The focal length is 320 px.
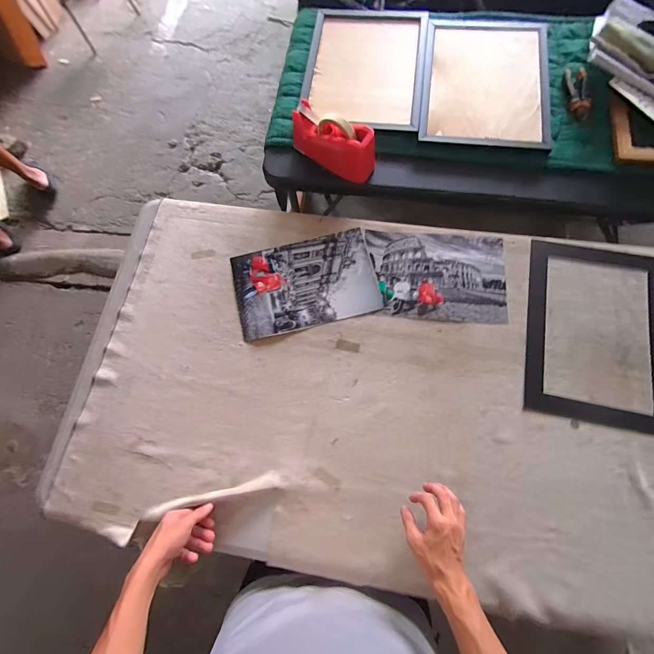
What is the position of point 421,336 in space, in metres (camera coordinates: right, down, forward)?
(0.195, 0.019, 0.662)

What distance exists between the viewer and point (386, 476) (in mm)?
582

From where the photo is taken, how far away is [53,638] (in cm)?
147.4

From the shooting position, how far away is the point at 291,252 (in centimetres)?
72.8

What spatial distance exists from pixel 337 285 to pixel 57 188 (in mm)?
2046

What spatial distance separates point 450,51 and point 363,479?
3.549 ft

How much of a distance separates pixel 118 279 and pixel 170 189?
4.281 ft

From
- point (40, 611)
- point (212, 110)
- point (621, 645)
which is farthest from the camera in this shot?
point (212, 110)

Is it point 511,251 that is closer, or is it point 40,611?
point 511,251

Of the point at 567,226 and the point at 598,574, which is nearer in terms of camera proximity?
the point at 598,574

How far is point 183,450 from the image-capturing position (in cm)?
61.8

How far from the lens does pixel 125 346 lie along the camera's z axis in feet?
2.208

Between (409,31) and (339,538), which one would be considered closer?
(339,538)

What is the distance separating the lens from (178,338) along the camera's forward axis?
2.218 feet

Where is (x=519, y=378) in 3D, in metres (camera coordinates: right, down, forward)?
(0.378, 0.102, 0.626)

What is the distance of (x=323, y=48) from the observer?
884 mm

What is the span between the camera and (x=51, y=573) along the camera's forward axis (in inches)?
58.29

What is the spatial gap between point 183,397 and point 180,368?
0.196ft

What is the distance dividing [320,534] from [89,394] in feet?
1.761

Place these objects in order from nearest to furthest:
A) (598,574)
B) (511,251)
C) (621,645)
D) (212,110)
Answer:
(598,574) < (511,251) < (621,645) < (212,110)

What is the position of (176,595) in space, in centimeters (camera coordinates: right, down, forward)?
(-52.7, 94.0, 111.8)

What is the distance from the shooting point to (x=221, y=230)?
2.453 feet

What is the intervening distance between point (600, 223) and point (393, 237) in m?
0.941
